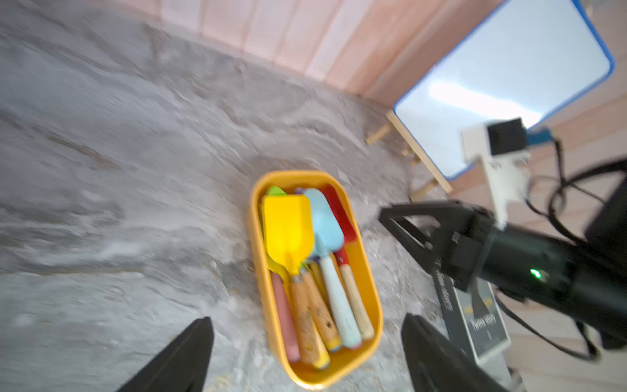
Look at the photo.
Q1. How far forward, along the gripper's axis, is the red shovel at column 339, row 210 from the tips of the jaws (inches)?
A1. 9.1 inches

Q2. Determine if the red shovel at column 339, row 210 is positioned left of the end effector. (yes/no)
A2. No

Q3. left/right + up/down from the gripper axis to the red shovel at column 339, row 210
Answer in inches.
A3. 1.9 inches to the right, 3.1 inches down

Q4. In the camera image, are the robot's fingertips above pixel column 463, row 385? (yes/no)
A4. Yes

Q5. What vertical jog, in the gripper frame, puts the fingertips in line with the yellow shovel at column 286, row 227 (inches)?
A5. 2.8 inches down

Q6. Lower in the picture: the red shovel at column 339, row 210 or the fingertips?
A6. The fingertips

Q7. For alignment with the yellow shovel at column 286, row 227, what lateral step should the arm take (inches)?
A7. 1.1 inches to the left

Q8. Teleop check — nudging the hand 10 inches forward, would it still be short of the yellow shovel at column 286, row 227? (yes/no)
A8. No

